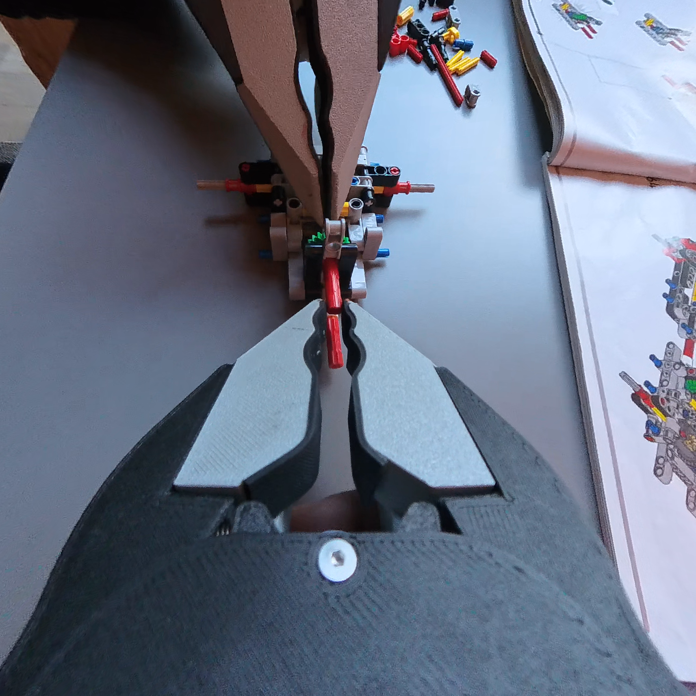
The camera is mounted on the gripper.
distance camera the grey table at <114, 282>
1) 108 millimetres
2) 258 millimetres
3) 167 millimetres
3)
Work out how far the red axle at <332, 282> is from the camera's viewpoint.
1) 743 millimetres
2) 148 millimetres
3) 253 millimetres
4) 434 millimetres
2)
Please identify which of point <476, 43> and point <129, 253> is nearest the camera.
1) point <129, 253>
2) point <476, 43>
1)
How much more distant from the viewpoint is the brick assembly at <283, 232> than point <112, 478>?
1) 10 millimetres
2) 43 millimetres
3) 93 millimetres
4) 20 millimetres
3)
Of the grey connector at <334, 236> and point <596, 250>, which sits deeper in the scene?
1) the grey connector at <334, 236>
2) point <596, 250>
2)
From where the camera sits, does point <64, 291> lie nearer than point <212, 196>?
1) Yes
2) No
1)
